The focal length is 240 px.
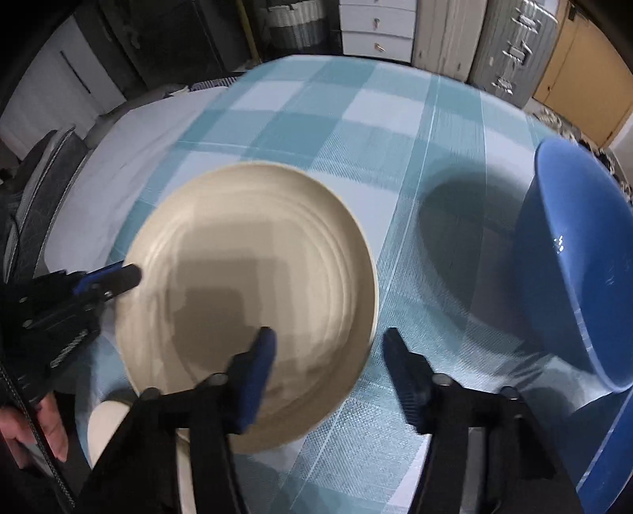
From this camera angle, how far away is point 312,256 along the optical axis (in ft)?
0.526

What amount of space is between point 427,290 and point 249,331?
120 mm

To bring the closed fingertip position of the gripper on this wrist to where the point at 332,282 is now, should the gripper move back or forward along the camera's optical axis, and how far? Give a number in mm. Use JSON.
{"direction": "forward", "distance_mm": 25}

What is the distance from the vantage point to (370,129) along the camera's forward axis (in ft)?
0.654

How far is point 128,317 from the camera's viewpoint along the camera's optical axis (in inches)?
5.70

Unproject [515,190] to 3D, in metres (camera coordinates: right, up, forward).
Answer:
(0.178, 0.079, 0.169)

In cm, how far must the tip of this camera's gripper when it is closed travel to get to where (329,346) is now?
1.6

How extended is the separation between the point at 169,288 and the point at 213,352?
0.214 ft

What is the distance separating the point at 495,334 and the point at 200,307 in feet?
0.696

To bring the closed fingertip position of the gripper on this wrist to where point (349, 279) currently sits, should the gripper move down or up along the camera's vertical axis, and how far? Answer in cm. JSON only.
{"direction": "up", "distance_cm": 3.3}

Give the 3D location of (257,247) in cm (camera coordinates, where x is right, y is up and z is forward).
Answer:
(-5.0, 1.9, 16.7)

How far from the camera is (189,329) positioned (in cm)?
15.3

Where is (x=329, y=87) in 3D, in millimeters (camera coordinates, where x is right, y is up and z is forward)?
(3, 222, 228)

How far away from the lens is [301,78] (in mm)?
241

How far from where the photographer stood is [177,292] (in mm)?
161

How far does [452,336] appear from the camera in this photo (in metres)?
0.141

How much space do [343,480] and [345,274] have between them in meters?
0.142

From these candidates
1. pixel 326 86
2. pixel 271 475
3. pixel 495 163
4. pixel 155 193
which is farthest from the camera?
pixel 326 86

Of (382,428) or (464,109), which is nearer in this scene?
(382,428)

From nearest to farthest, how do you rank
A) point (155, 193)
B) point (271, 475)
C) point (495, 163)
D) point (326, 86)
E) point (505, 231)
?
1. point (271, 475)
2. point (505, 231)
3. point (495, 163)
4. point (155, 193)
5. point (326, 86)

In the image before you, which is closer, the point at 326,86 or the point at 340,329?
the point at 340,329

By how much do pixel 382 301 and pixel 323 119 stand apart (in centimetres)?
18.6

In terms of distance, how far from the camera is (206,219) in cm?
17.4

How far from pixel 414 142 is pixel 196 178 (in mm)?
192

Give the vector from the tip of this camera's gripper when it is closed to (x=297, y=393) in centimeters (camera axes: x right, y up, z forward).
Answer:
(-2.0, -3.7, 0.7)

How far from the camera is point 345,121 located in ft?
0.672
